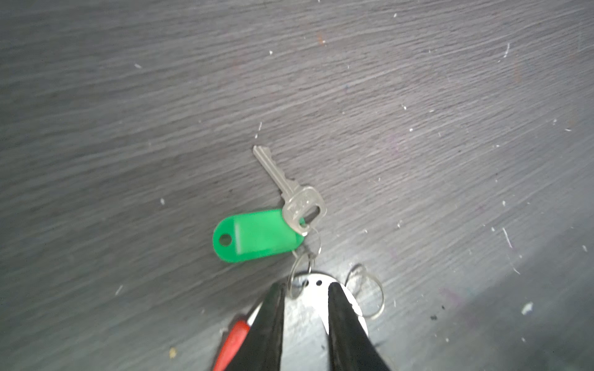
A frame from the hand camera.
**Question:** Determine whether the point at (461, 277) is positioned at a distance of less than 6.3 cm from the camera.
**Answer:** No

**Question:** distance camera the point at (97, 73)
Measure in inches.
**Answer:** Estimated at 3.8 in.

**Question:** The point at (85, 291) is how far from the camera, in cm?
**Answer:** It's roughly 9.5 cm from the lens.

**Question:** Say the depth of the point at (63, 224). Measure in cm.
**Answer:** Somewhere near 9.4 cm.

